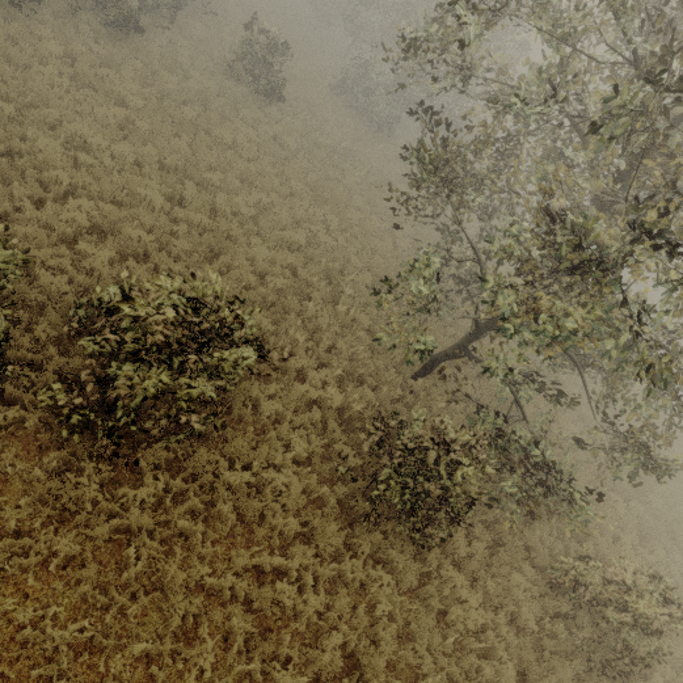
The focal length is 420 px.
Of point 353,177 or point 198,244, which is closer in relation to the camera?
point 198,244

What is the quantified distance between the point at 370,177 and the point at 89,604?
20.9 meters

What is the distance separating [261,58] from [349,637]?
21.8 m

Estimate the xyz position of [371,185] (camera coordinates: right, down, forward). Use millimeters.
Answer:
(1488, -7747, 21743)

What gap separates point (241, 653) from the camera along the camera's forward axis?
5780mm

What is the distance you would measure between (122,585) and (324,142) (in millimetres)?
20558

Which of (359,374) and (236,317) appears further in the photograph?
(359,374)

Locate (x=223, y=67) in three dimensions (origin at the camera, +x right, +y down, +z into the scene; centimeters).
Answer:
(-549, -1257, 2032)

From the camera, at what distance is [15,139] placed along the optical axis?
9820mm

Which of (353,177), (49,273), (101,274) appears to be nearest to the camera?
(49,273)

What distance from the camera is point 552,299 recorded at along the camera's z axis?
5.57 metres

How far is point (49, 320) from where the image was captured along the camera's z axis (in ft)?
24.4

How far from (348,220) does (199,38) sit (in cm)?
1204

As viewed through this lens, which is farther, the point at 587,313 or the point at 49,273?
the point at 49,273

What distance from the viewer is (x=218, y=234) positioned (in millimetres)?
11204

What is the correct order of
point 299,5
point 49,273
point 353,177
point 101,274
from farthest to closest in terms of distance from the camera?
point 299,5
point 353,177
point 101,274
point 49,273

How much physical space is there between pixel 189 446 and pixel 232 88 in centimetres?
1732

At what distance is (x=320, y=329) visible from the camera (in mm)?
11750

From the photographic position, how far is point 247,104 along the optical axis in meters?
18.8

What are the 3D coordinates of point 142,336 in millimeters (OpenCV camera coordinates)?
(-2974, -57, 6232)

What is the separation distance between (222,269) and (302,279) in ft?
8.41

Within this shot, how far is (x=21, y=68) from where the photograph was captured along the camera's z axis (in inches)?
460

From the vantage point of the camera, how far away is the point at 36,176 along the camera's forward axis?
379 inches
